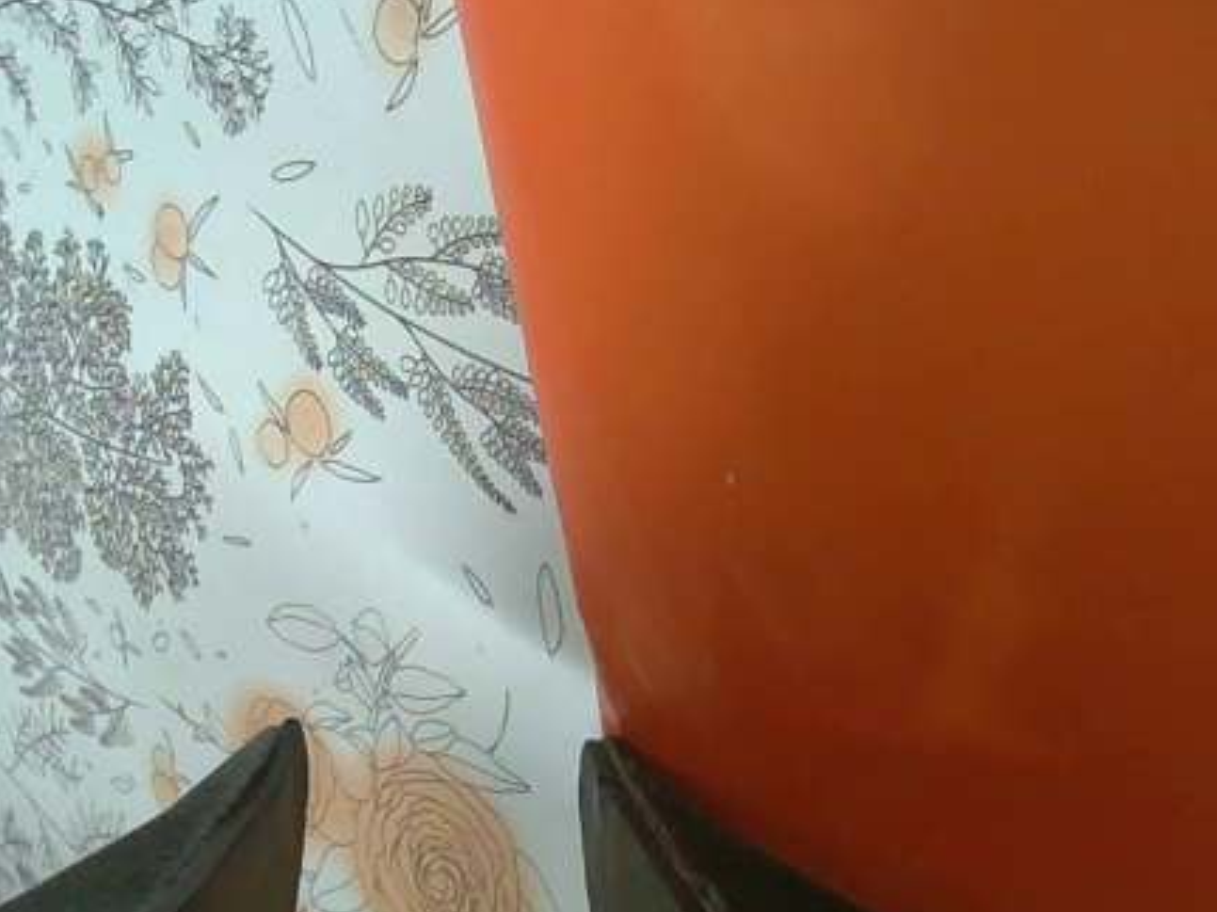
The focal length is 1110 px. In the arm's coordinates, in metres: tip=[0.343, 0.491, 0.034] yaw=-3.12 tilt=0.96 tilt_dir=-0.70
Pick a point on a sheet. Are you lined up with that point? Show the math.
Sheet: at (156, 413)
Spot straight below the gripper: (528, 723)
Gap right in the image ≈ -0.096 m
Gap up in the image ≈ 0.035 m
Image right, in the arm's axes = (cos(yaw), sin(yaw)) = (cos(-3.12), sin(-3.12)) = (-1.000, -0.022)
Image up, in the arm's axes = (-sin(yaw), cos(yaw)) = (0.022, -1.000)
Move = gap right · image right + gap up · image up = -0.096 · (-1.000, -0.022) + 0.035 · (0.022, -1.000) = (0.097, -0.033) m
New position = tip + move = (0.343, 0.491) + (0.097, -0.033) = (0.440, 0.458) m
Distance to move = √(0.097² + (-0.033)²) = 0.102 m
Lined up (within 0.02 m)? 0.102 ≥ 0.02, so no
